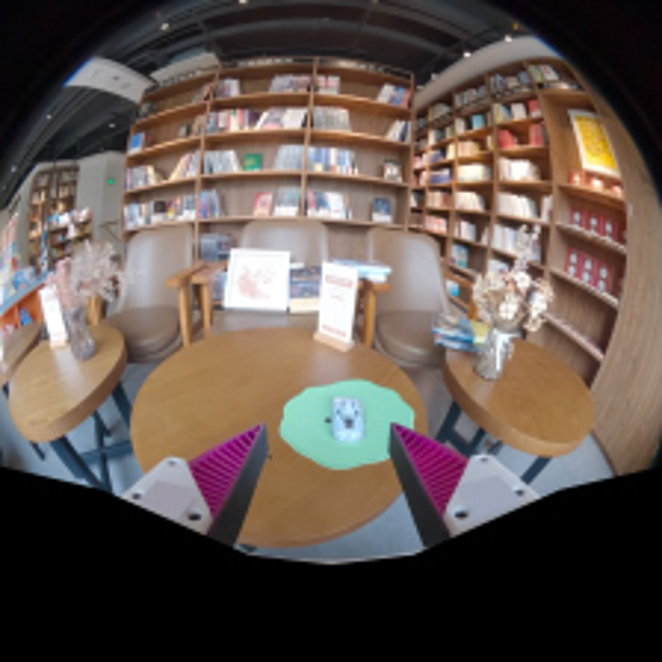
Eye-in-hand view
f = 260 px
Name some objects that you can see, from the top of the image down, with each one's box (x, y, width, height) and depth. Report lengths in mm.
- book: [242, 154, 21, 17]; 1792 mm
- book: [254, 192, 18, 24]; 2011 mm
- book: [372, 198, 21, 27]; 2080 mm
- beige leather chair: [213, 219, 115, 115]; 1222 mm
- beige leather chair: [103, 225, 98, 139]; 1006 mm
- beige leather chair: [366, 228, 86, 138]; 1332 mm
- framed picture: [225, 248, 65, 62]; 1148 mm
- white sign stand: [313, 263, 45, 89]; 649 mm
- book: [290, 266, 32, 47]; 1172 mm
- round wooden side table: [133, 328, 296, 219]; 491 mm
- glass vase: [473, 328, 47, 53]; 558 mm
- green placemat: [281, 381, 133, 89]; 425 mm

